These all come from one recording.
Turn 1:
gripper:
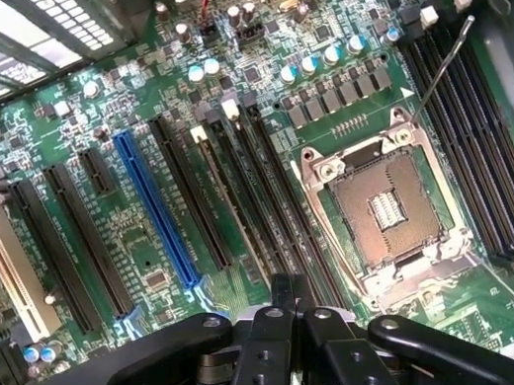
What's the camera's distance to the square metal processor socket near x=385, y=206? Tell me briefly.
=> Roughly 0.221 metres.
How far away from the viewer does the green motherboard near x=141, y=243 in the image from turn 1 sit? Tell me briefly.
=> That's 0.217 metres.
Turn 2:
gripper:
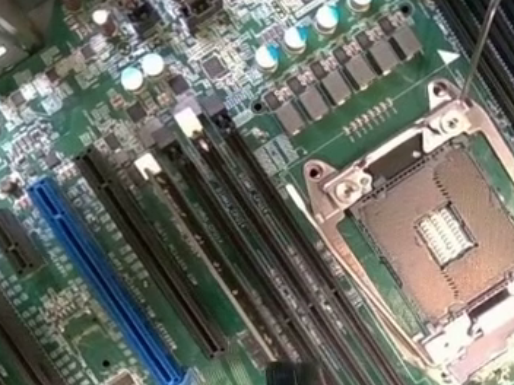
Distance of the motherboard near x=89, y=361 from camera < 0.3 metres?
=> yep
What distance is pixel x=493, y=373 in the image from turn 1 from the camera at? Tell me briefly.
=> That's 0.083 metres.
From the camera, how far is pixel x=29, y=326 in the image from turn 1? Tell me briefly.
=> 0.201 metres, roughly.
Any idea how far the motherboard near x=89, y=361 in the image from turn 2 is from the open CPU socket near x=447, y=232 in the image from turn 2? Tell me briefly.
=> Around 0.145 metres, point to point.
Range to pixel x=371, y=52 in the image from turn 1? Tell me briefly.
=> Looks like 0.217 metres.
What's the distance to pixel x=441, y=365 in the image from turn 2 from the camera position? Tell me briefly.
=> About 0.210 metres.
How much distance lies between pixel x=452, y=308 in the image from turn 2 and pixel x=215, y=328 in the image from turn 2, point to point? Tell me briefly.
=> They're about 0.090 metres apart.
